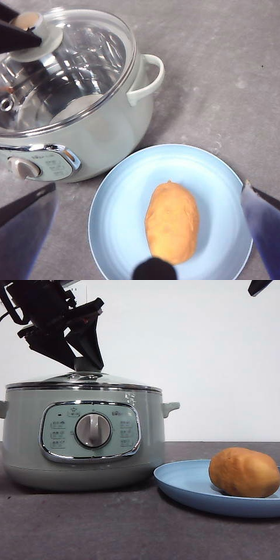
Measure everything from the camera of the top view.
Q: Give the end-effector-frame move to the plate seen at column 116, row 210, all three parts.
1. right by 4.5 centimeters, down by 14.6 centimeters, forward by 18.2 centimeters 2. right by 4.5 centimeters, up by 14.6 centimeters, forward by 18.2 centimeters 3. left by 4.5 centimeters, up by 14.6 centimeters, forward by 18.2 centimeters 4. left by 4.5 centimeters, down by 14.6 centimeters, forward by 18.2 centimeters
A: 4.
